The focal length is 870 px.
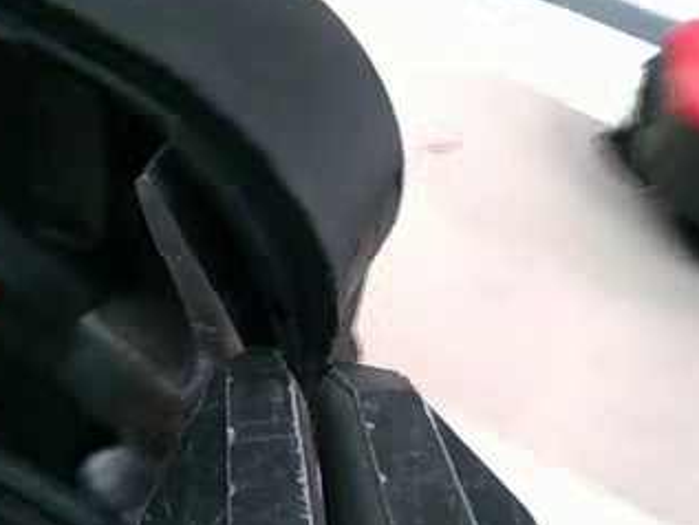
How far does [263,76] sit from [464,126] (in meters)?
0.423

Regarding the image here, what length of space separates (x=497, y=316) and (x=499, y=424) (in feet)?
0.231

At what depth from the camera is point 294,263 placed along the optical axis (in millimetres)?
109

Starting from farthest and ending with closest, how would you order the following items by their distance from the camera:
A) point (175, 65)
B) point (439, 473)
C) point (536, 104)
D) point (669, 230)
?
point (536, 104), point (669, 230), point (175, 65), point (439, 473)

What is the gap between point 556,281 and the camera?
1.318ft

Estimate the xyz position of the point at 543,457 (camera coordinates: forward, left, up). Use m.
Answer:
(0.290, -0.063, -0.064)

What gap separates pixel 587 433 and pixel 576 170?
0.233 metres

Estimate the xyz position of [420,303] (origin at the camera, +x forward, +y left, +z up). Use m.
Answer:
(0.348, -0.027, -0.016)

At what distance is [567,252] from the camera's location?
16.88 inches

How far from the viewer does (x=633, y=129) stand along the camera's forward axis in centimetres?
48.9

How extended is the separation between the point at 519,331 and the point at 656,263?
123mm

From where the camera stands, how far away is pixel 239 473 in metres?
0.074

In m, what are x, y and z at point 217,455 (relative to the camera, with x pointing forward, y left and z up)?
(0.077, 0.012, -0.017)

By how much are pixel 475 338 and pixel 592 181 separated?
19.9cm

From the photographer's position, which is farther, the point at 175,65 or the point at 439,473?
the point at 175,65

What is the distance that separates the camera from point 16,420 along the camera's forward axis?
170 mm

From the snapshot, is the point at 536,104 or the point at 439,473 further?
the point at 536,104

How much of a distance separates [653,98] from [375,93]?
0.368 meters

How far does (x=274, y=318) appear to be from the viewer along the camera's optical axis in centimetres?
11.1

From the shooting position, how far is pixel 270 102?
0.108m

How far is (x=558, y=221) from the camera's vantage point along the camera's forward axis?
1.491ft

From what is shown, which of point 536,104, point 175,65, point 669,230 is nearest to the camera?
point 175,65
